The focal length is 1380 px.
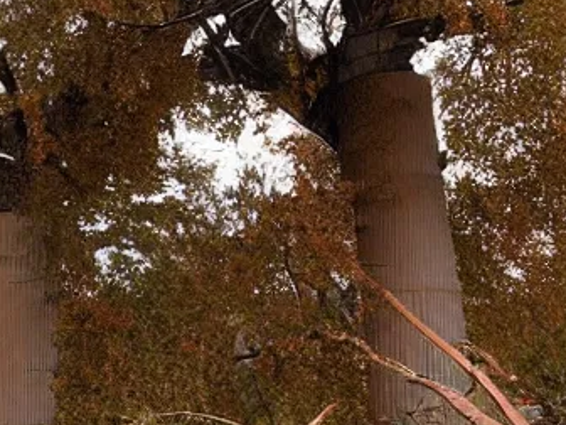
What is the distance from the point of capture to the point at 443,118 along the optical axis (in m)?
14.2

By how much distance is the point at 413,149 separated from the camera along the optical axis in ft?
45.1

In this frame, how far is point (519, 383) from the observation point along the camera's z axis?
21.2ft

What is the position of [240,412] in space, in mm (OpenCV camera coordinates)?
(-447, 2061, 14390)

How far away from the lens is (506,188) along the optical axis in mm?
13989

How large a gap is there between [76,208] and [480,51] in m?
4.30

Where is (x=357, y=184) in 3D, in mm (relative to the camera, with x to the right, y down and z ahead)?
(734, -275, 13674)

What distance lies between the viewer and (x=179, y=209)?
1530 cm

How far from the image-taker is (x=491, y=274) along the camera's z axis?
1481 centimetres

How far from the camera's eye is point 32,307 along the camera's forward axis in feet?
45.5

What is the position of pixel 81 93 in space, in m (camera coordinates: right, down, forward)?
(-1.98, -1.17, 13.48)

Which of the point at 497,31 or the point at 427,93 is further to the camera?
the point at 427,93

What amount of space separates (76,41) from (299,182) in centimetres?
263

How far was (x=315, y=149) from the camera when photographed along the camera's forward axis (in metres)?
14.9

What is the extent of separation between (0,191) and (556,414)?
7474mm

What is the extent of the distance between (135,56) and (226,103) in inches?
116

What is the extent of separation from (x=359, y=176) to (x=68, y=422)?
12.3 ft

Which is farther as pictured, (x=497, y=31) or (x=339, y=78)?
(x=339, y=78)

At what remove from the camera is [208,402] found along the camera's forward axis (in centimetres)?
1413

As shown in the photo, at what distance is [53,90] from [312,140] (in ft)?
10.9
